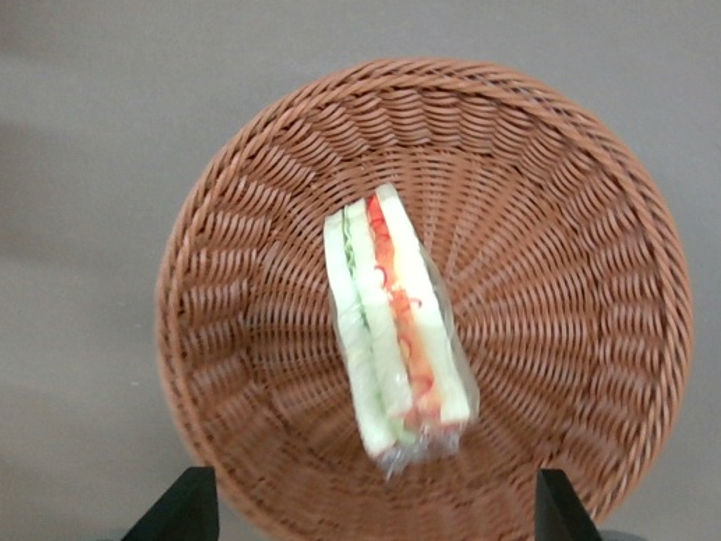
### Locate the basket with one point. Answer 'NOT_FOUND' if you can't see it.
(x=585, y=214)

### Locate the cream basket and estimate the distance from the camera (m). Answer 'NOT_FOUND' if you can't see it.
NOT_FOUND

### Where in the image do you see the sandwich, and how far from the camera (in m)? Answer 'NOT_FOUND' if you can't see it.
(x=393, y=325), 0.245 m

